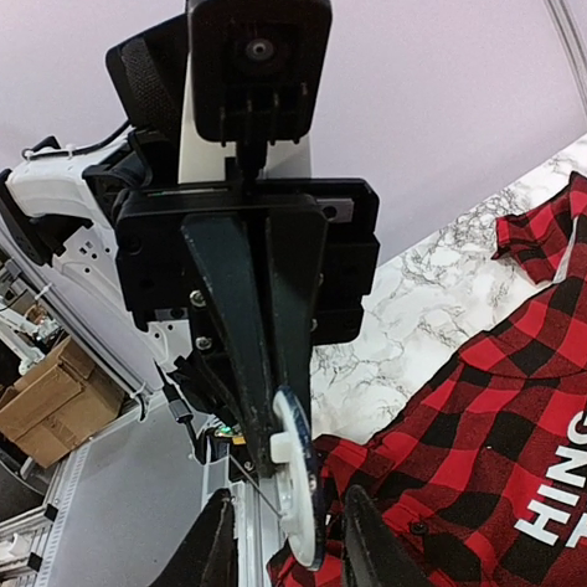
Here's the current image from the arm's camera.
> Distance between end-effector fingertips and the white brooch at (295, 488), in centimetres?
1.5
